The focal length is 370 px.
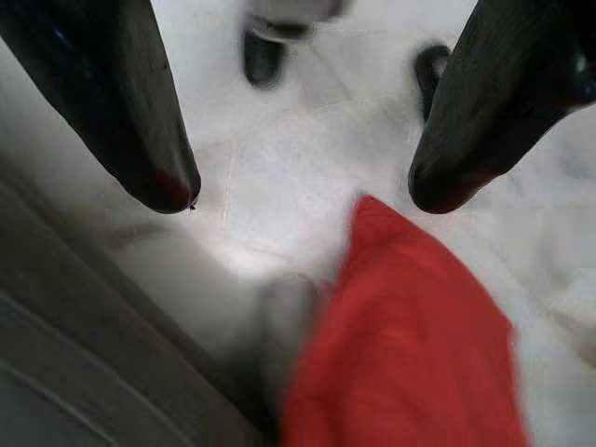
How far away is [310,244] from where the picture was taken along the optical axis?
635mm

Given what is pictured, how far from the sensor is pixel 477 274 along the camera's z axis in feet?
2.228

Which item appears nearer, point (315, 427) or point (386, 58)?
point (315, 427)

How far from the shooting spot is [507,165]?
2.79 inches

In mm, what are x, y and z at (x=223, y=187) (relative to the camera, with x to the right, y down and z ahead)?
(-127, -56, 610)

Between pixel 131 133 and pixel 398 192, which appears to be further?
pixel 398 192

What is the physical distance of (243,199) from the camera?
616 mm

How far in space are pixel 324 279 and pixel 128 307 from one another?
1.167 feet

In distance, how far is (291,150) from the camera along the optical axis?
61.9 centimetres

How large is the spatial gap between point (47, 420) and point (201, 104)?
0.487 metres

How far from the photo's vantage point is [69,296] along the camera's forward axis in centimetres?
28.1

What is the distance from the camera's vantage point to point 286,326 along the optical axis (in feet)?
1.823

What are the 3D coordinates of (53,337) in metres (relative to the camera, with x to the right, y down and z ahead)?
(-0.166, 0.078, 0.245)

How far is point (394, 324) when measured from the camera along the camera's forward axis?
409mm

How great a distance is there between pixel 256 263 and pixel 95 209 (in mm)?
277

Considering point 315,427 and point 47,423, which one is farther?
point 315,427

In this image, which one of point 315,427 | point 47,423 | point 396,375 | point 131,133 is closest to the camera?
point 131,133

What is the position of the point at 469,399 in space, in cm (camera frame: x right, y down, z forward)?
(17.6, 18.5, 38.0)

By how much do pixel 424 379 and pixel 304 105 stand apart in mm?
449

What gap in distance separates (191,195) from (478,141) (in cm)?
6.6

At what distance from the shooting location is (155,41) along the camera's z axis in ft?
0.238

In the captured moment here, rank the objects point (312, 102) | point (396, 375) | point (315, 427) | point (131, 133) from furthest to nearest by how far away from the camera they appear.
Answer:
point (312, 102) > point (396, 375) > point (315, 427) > point (131, 133)

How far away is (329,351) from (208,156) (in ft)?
1.203
